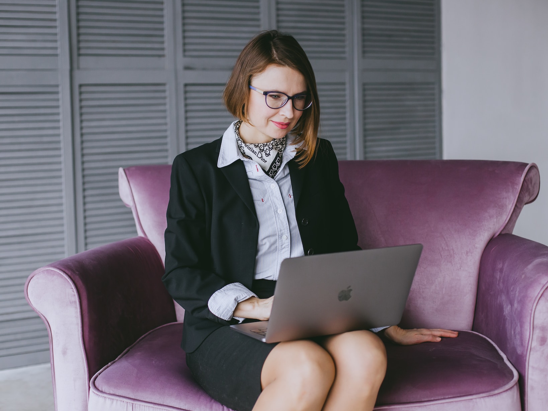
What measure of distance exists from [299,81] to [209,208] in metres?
0.37

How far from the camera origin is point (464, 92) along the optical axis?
299 cm

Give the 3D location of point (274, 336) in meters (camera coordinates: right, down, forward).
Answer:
(0.00, 0.25, 1.01)

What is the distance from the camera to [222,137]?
140cm

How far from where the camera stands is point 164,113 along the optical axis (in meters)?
2.48

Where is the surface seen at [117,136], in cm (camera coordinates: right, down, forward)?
(-72, -32, 241)

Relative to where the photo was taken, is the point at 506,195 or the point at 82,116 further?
the point at 82,116

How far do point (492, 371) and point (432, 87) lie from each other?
6.85ft

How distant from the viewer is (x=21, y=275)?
2294mm

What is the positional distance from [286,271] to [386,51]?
224cm

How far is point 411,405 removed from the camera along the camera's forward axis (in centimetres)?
110

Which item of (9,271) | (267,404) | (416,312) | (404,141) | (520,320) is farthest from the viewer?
(404,141)

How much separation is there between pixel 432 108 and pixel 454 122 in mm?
164

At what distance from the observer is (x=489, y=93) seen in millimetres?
3024

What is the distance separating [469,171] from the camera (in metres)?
1.67

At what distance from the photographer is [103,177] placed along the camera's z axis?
2.40 meters

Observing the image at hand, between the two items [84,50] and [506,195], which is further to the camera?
[84,50]

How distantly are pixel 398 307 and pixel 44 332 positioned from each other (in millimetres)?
1820

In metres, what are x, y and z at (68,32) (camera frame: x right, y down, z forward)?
(-0.89, -0.75, 2.29)

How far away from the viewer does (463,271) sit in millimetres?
1569

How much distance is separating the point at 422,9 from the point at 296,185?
203cm

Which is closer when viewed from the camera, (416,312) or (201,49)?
(416,312)

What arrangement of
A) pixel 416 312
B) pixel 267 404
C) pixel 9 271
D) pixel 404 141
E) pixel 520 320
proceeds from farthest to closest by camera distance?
pixel 404 141 → pixel 9 271 → pixel 416 312 → pixel 520 320 → pixel 267 404
